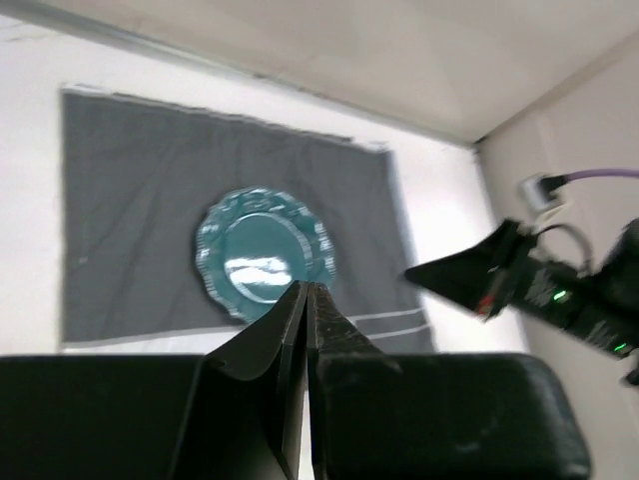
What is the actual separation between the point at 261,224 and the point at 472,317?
1.521ft

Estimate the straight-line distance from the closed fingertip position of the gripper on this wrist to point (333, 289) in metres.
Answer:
0.45

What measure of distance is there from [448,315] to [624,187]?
42.6cm

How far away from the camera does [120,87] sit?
0.52 meters

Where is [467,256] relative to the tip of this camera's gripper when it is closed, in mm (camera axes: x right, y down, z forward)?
(150, -5, 238)

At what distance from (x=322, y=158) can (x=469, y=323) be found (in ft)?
1.38

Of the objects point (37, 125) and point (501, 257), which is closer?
point (501, 257)

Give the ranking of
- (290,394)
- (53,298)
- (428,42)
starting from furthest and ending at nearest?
1. (428,42)
2. (53,298)
3. (290,394)

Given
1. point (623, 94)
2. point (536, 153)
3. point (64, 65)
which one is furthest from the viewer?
point (536, 153)

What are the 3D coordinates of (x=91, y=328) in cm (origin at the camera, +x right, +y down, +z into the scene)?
(-24.7, 8.8, 41.4)

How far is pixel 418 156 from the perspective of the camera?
83.4 centimetres

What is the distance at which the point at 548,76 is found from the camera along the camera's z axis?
80.0 centimetres

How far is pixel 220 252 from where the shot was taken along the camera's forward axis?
51.5cm

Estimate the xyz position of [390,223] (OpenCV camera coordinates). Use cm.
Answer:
(12.5, -4.0, 71.3)

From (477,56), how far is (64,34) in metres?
0.66

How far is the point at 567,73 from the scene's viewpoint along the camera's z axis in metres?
0.80

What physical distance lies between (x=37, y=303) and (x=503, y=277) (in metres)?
0.46

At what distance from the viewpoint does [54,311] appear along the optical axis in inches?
15.94

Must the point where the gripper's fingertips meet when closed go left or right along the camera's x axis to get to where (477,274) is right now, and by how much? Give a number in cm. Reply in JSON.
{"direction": "right", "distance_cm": 15.8}

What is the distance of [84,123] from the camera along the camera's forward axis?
48.0cm

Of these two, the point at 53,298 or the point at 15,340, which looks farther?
the point at 53,298

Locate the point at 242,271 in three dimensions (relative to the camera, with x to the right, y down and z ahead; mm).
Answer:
(-108, 35, 526)

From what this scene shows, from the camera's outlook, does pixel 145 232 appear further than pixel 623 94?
No

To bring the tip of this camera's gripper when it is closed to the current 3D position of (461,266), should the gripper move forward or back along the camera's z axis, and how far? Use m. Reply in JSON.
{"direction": "forward", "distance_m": 0.240}

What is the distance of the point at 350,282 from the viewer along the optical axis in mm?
619

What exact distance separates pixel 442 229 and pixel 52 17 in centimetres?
71.7

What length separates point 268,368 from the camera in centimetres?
6.7
